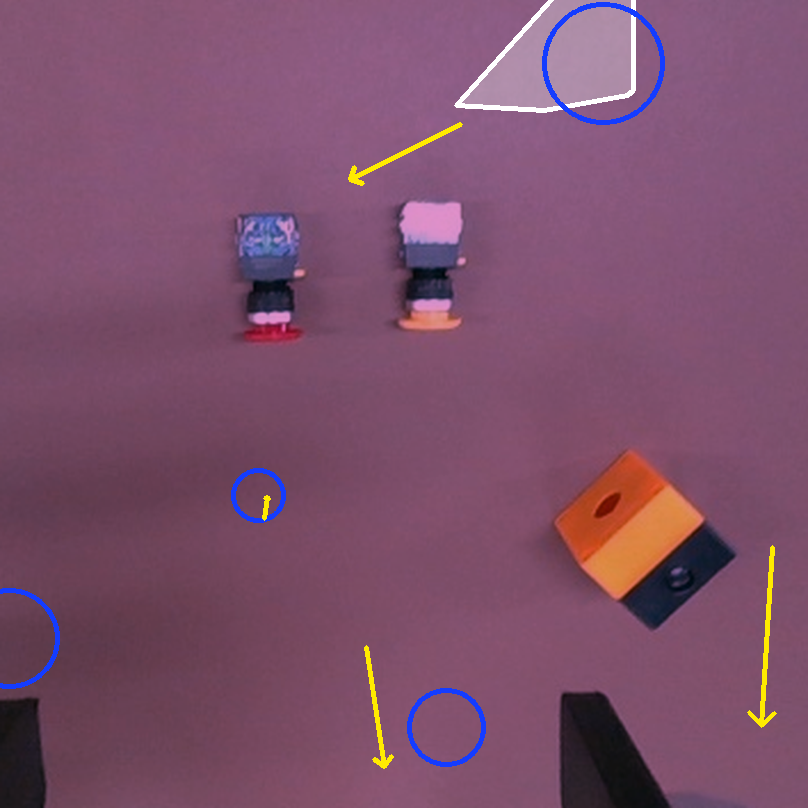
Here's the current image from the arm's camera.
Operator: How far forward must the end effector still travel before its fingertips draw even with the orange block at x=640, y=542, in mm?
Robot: 352
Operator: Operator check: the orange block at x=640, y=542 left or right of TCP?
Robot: right
